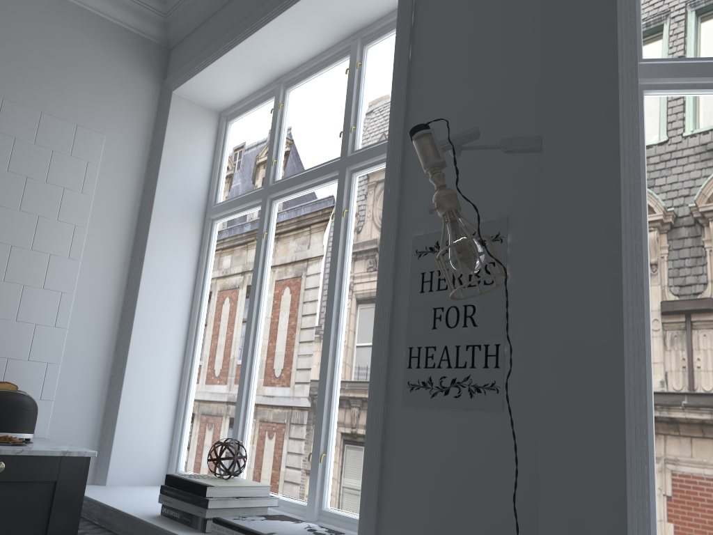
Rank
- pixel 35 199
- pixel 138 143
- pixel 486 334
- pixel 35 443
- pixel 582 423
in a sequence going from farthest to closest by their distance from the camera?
pixel 138 143
pixel 35 199
pixel 35 443
pixel 486 334
pixel 582 423

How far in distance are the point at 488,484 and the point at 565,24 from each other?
0.97 metres

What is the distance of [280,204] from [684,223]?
5.84ft

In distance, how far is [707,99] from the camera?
174 centimetres

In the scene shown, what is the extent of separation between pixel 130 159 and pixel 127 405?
4.14 ft

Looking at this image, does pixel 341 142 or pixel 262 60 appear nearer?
pixel 341 142

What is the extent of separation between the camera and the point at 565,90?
1144mm

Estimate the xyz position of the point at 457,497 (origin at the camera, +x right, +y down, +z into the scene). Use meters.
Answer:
(0.23, 0.53, 1.42)

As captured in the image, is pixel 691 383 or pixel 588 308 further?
pixel 691 383

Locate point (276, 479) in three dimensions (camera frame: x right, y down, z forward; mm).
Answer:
(-321, 855, 2490)

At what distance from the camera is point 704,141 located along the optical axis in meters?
1.71

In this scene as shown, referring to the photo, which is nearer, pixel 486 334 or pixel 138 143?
pixel 486 334

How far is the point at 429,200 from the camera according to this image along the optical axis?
5.58 feet

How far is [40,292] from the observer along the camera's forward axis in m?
2.86

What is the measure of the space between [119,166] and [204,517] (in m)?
1.92

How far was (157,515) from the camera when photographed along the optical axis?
2.24 meters

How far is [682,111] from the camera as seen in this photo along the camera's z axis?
5.72 feet

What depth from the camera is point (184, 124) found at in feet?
11.1

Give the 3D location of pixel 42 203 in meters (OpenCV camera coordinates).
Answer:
(-1.48, -0.30, 2.92)

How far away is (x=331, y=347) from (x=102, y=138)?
1.72 metres

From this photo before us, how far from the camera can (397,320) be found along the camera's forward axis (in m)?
1.69

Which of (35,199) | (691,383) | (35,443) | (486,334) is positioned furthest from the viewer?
(35,199)

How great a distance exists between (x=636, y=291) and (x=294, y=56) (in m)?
2.08
